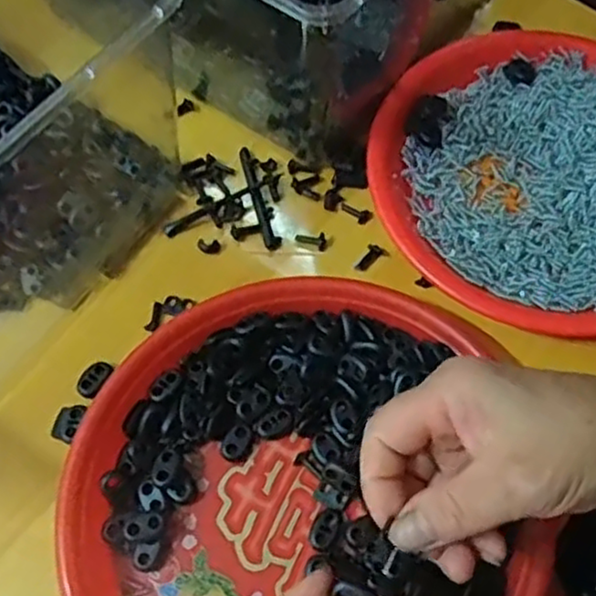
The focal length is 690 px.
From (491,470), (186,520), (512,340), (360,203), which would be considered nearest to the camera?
(491,470)

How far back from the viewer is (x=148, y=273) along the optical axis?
43.3cm

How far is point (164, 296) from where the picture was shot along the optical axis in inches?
16.65

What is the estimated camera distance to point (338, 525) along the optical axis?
0.347 m

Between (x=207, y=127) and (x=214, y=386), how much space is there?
201 millimetres

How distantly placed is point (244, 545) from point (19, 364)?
0.544ft

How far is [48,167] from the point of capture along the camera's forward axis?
1.460 ft

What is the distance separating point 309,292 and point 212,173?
0.121 m

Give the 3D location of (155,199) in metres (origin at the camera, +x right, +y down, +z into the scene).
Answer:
(-0.088, -0.061, 0.449)

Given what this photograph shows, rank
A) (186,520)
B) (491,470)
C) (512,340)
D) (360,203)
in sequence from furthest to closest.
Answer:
(360,203) > (512,340) > (186,520) > (491,470)

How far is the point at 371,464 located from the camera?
26.8cm

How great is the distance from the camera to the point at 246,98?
1.543ft

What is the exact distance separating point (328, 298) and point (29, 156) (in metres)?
0.204

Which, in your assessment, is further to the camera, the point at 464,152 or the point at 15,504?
the point at 464,152

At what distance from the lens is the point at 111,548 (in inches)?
13.77

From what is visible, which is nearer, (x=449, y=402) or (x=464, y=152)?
(x=449, y=402)

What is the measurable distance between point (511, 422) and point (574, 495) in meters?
0.034

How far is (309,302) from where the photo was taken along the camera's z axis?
1.295ft

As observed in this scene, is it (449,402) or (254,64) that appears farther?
(254,64)

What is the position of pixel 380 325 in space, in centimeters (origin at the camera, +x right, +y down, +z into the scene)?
(4.7, 1.6, 39.1)

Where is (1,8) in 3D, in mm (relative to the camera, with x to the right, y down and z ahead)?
(-197, -193, 496)

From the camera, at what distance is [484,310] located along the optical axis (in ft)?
1.263

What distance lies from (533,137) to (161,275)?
25.5 centimetres
